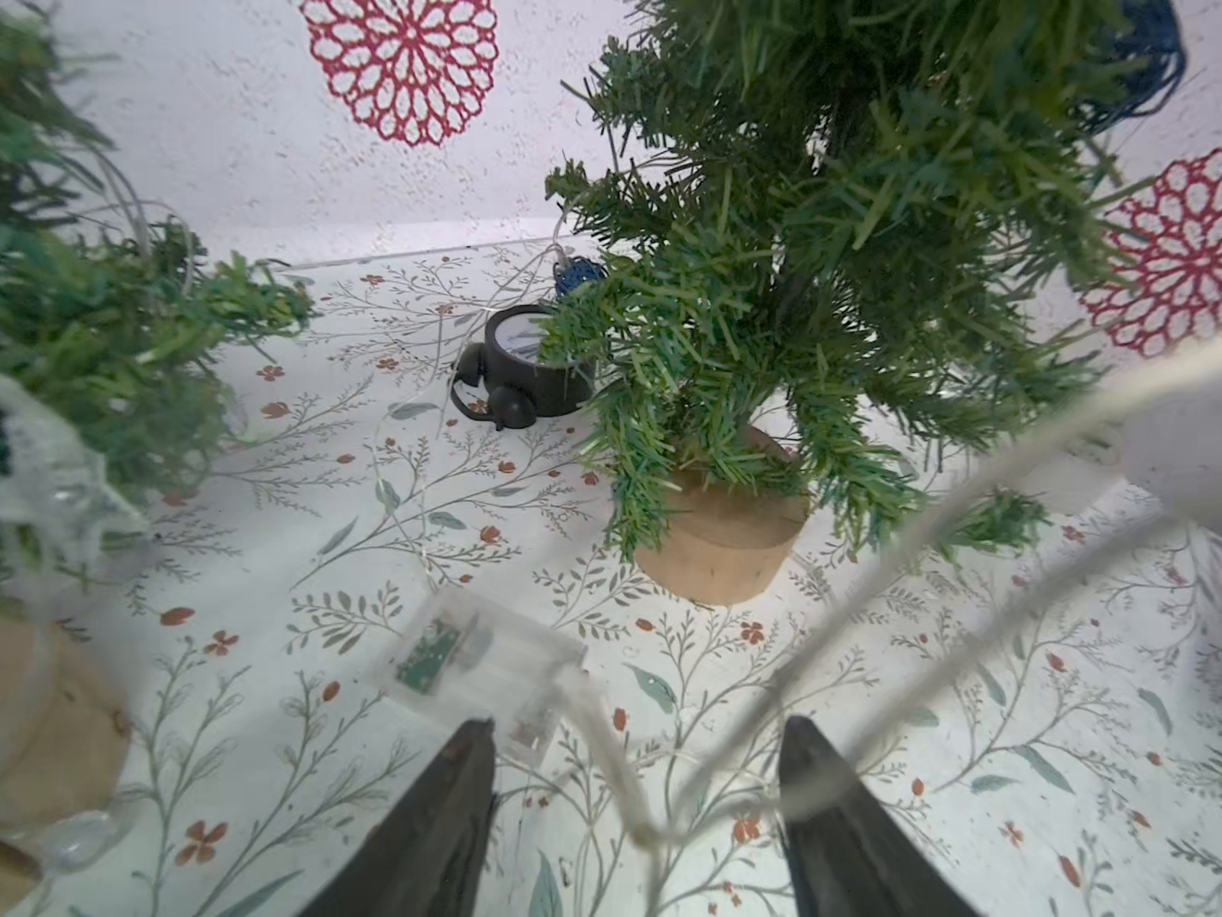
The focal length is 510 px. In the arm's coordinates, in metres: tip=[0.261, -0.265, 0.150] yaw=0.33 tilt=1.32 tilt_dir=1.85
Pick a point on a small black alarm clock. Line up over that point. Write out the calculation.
Small black alarm clock: at (534, 390)
Going straight down, the gripper lands at: (571, 910)
Offset right in the image ≈ -0.058 m
Offset up in the image ≈ 0.265 m
Image right, in the arm's axes = (cos(yaw), sin(yaw)) = (cos(0.33), sin(0.33)) = (0.946, 0.324)
Image up, in the arm's axes = (-sin(yaw), cos(yaw)) = (-0.324, 0.946)
Move = offset right * image right + offset up * image up = -0.058 * (0.946, 0.324) + 0.265 * (-0.324, 0.946) = (-0.141, 0.232) m
Target = tip + move = (0.261, -0.265) + (-0.141, 0.232) = (0.120, -0.033) m
Length of the move = sqrt((-0.141)^2 + 0.232^2) = 0.271 m
Already lined up (within 0.02 m)? 0.271 >= 0.02, so no
